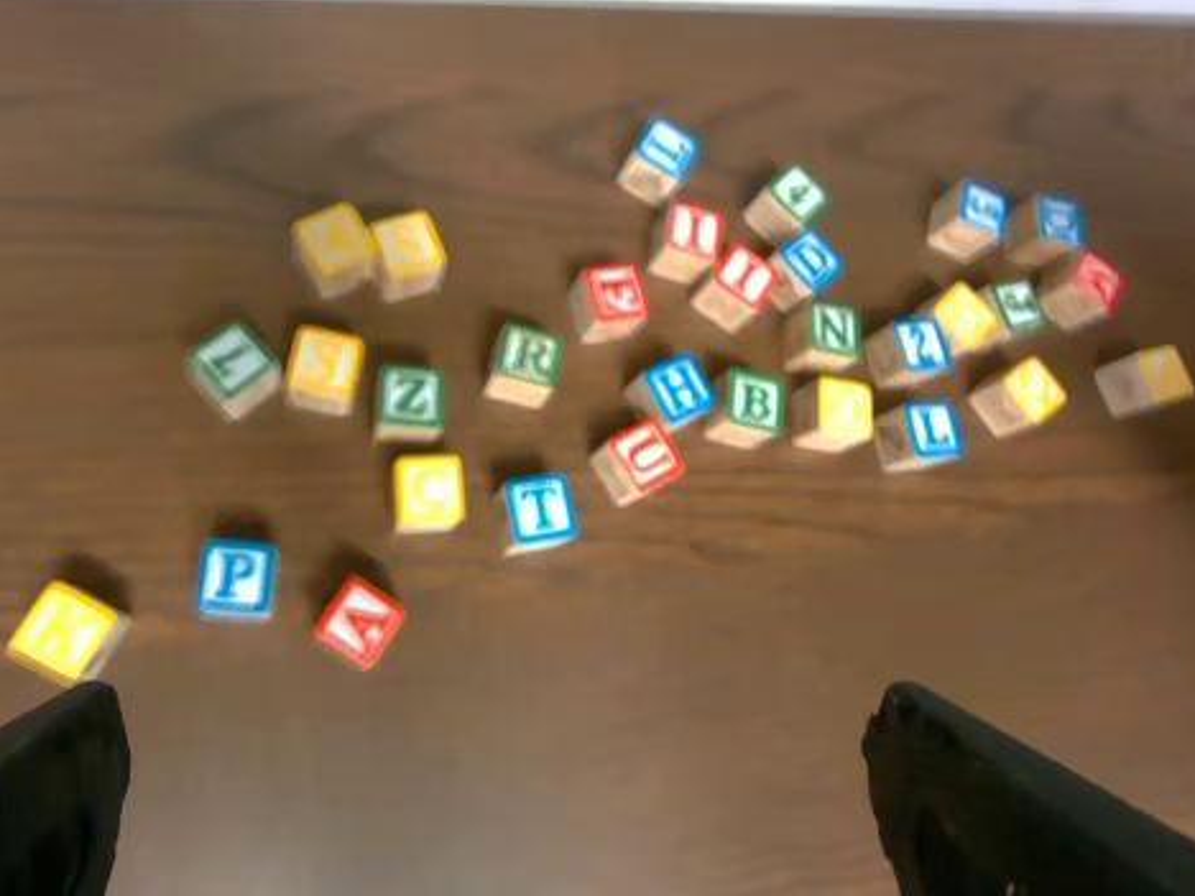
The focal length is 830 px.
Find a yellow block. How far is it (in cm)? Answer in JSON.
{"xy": [409, 236], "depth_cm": 41.5}
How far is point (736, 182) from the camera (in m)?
0.502
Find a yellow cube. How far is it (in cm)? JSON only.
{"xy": [430, 509], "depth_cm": 38.0}
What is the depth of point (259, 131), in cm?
45.0
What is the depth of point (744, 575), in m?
0.433
